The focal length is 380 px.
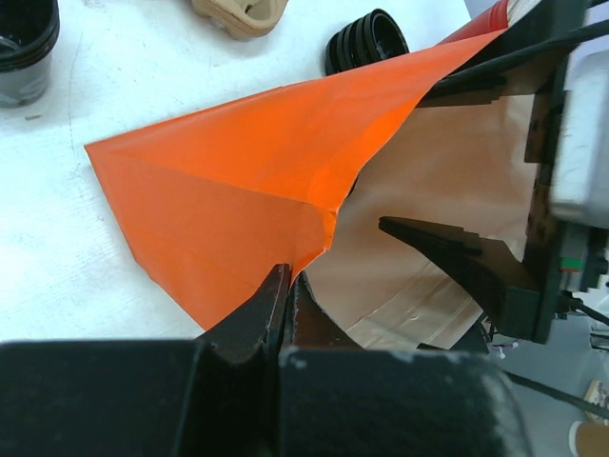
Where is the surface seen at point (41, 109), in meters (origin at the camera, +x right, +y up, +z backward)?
(-0.228, 0.108, -0.323)

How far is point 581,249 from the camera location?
135 mm

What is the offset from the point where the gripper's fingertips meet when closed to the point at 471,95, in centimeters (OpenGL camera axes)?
(9.4, 8.9, -4.5)

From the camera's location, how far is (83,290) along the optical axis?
0.32m

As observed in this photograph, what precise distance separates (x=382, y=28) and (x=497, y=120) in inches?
11.37

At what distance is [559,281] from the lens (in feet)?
0.45

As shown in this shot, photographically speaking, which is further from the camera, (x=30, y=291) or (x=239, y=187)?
(x=30, y=291)

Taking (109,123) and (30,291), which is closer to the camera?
(30,291)

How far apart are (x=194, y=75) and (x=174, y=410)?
42.2cm

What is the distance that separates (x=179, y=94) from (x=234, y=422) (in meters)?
0.39

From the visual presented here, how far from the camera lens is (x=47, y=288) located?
0.31 m

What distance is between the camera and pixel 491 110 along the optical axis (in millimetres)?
229

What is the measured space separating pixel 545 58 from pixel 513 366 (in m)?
0.60

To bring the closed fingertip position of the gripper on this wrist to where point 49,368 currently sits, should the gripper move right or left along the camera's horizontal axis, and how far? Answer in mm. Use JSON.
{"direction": "left", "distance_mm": 17}

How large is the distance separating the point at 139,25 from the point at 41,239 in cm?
23.1

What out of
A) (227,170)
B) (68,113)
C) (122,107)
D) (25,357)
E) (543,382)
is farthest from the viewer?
(543,382)

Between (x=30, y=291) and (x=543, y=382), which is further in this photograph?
(x=543, y=382)

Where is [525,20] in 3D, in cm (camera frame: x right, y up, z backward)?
(8.8, 8.3, -14.5)

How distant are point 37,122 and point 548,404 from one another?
2.752 ft

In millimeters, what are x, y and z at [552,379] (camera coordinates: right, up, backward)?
(446, -261, -660)

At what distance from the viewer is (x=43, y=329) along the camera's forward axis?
0.30 meters

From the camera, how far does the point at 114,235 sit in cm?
34.0

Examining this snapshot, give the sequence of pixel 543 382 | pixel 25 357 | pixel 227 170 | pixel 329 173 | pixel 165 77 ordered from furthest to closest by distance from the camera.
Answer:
1. pixel 543 382
2. pixel 165 77
3. pixel 227 170
4. pixel 329 173
5. pixel 25 357

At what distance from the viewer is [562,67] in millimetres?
162

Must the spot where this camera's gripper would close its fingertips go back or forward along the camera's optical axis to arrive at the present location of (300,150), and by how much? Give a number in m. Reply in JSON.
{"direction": "back", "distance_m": 0.022}

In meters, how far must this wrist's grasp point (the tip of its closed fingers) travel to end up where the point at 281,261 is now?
0.01

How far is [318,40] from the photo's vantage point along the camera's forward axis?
0.49m
